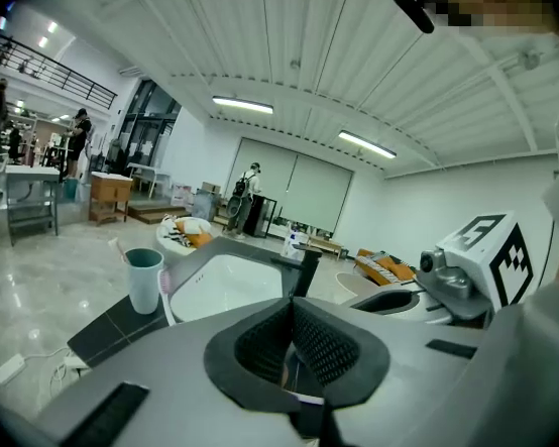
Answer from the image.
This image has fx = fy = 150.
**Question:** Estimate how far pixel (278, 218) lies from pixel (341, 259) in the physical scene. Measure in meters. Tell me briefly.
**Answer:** ~2.19 m

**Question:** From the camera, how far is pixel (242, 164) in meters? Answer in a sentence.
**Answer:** I'd estimate 4.36 m.

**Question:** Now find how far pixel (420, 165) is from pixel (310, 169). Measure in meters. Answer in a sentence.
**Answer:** I get 2.89 m.

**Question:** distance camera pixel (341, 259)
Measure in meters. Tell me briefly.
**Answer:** 4.10 m.

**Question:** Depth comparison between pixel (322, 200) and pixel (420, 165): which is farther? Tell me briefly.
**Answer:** Probably pixel (322, 200).

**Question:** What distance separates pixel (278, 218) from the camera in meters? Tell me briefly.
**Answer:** Close to 4.50 m.

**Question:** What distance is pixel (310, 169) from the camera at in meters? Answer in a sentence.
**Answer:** Its depth is about 4.29 m.

